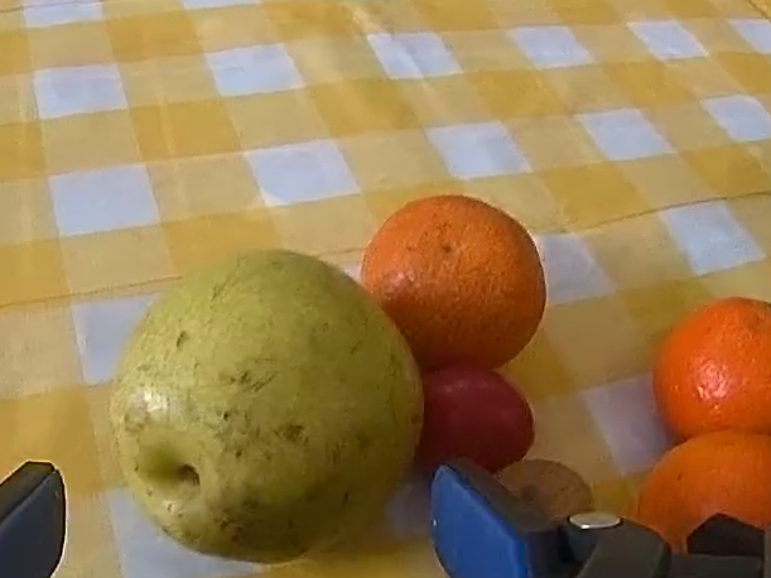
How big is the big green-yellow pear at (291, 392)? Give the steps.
Actual span ≈ 6.1 cm
Edge pixels: (125, 474), (402, 338)
Span in pixels = √((402 − 125)² + (474 − 338)²) = 309 px
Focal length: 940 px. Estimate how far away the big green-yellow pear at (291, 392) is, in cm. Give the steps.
Depth = focal length × actual span ÷ span in pixels = 940 × 6.1 ÷ 309 = 18.6 cm
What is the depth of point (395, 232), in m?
0.235
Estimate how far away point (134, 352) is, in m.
0.185
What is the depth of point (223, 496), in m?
0.170
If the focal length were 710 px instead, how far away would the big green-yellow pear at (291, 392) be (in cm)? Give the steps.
Depth = focal length × actual span ÷ span in pixels = 710 × 6.1 ÷ 309 = 14.0 cm
